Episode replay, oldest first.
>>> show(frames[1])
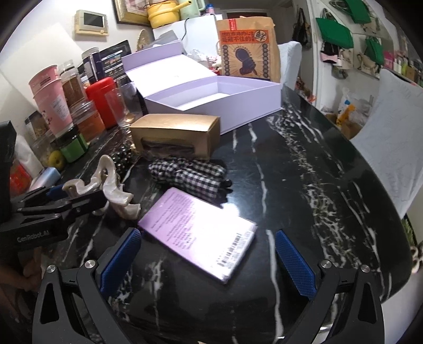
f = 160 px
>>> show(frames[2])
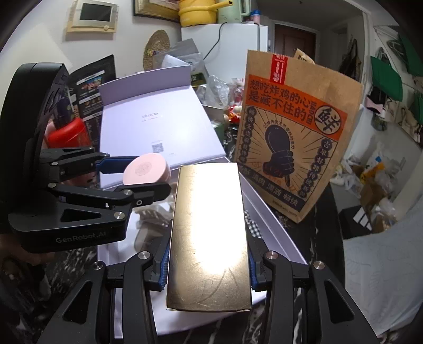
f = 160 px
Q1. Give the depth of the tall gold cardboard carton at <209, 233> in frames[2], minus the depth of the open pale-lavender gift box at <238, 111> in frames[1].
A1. -15.4 centimetres

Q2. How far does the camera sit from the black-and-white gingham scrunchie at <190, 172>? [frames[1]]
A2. 16.1 centimetres

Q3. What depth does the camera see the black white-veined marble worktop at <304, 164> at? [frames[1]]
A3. 17.5 centimetres

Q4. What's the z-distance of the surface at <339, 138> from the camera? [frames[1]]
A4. 20.5 centimetres

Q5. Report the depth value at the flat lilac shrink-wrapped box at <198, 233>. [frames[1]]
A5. 12.2 centimetres

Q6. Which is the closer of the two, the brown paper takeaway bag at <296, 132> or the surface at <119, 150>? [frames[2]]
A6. The brown paper takeaway bag at <296, 132>

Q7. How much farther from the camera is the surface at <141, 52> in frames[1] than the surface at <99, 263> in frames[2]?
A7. 32.5 centimetres

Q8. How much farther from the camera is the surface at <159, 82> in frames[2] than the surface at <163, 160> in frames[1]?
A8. 14.3 centimetres

